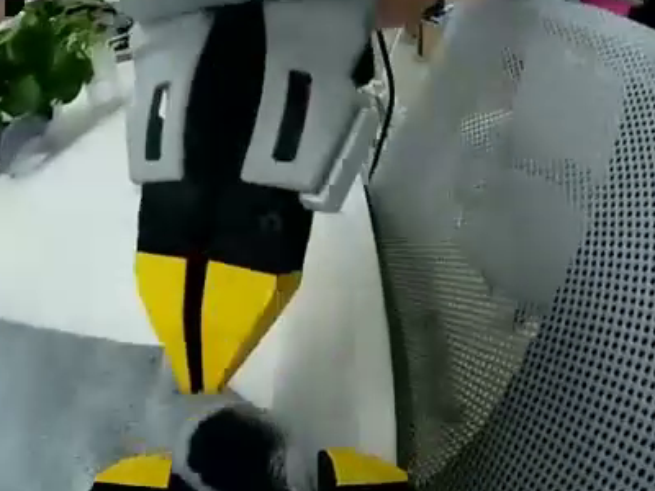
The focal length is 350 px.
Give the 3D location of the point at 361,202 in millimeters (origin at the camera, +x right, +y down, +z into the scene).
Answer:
(26, -33, 266)

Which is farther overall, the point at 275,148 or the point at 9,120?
the point at 9,120

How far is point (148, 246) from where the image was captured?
0.313 ft

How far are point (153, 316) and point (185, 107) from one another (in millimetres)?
65

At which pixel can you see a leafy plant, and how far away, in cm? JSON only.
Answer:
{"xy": [23, 61], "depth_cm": 33.6}

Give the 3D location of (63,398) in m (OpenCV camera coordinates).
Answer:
(-0.130, 0.073, 0.122)

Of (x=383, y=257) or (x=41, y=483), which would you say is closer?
(x=41, y=483)

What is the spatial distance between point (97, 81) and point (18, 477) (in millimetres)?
715

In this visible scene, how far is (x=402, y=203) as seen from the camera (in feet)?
0.785

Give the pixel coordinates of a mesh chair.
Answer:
(572, 274)

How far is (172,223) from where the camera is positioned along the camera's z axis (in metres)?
0.094

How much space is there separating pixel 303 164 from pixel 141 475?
96 millimetres

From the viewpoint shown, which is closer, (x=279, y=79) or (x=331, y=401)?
(x=279, y=79)

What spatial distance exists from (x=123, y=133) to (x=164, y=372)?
0.422 m

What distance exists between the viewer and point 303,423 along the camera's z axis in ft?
0.439

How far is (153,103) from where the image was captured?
0.094 metres

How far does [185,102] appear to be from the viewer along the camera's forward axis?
0.091 metres

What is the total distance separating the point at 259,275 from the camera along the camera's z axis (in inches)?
3.45

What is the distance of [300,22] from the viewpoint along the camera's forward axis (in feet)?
0.267
